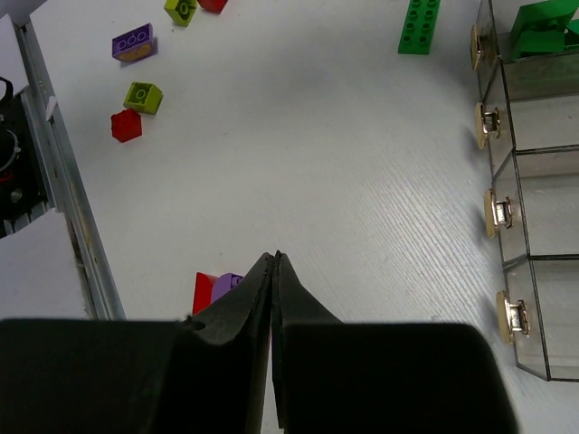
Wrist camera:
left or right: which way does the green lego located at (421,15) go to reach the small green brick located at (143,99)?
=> left
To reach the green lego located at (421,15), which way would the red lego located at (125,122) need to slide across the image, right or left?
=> right
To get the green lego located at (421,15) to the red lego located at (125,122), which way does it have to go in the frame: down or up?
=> down
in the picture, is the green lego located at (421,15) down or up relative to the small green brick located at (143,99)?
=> up
